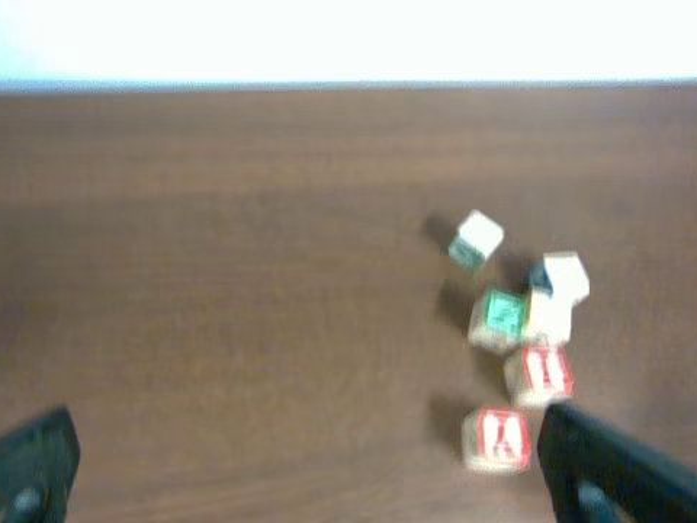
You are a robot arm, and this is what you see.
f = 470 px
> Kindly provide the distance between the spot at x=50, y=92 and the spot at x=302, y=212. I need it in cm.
28.1cm.
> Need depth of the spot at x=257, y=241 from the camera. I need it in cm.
39.2cm.
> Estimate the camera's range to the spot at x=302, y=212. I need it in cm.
41.4cm.
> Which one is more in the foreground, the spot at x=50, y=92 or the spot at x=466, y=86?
The spot at x=50, y=92.
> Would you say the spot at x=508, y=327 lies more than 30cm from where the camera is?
Yes.
